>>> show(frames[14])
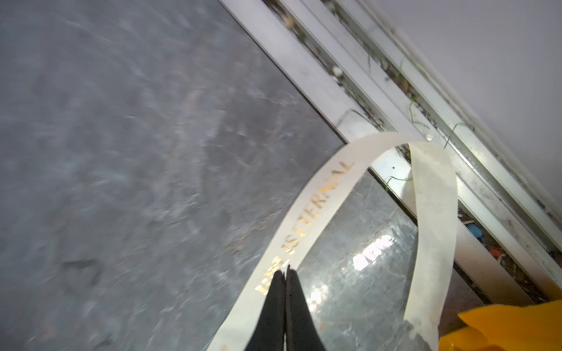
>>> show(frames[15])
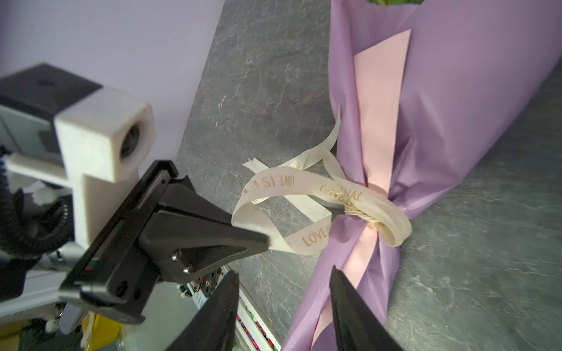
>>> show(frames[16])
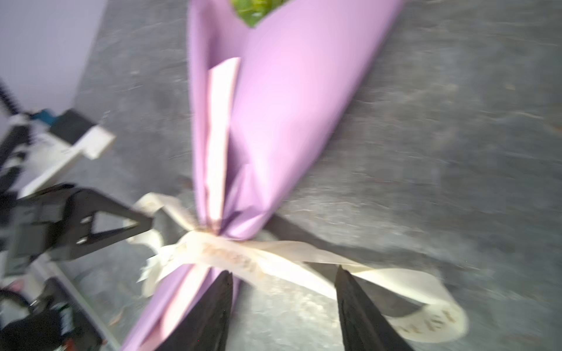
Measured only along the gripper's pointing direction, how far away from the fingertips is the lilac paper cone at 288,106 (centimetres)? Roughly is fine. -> I'd say 9 centimetres.
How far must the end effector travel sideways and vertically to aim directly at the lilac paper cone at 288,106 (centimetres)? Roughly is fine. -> The offset is 1 centimetre to the right and 6 centimetres up.
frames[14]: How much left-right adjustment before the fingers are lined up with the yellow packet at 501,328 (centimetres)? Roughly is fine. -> 12 centimetres to the right, more or less.
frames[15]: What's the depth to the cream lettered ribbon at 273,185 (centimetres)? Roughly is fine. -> 16 centimetres.
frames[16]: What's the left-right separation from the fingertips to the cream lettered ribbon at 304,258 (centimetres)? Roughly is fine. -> Roughly 2 centimetres to the right for the cream lettered ribbon at 304,258.
